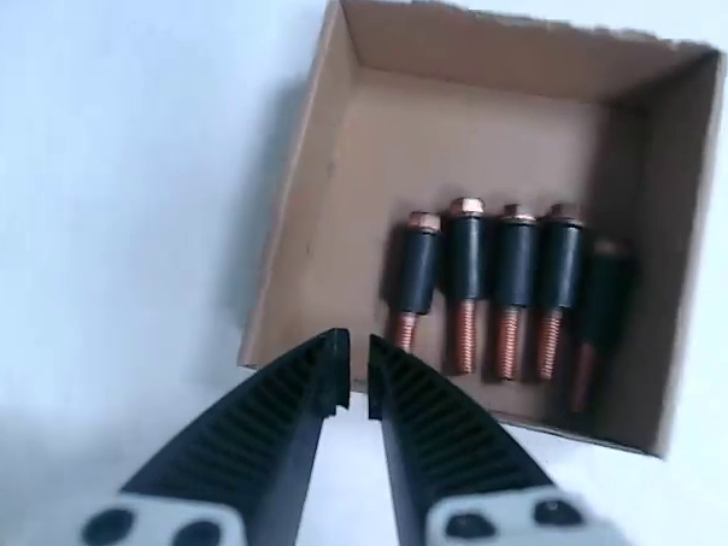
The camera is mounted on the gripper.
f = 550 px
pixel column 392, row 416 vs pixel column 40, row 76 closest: Pixel column 392, row 416.
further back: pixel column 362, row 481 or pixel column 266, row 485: Pixel column 362, row 481.
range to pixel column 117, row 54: 283 millimetres.
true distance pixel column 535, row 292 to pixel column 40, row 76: 273 millimetres.
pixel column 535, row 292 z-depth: 237 millimetres.
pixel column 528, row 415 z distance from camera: 241 millimetres.
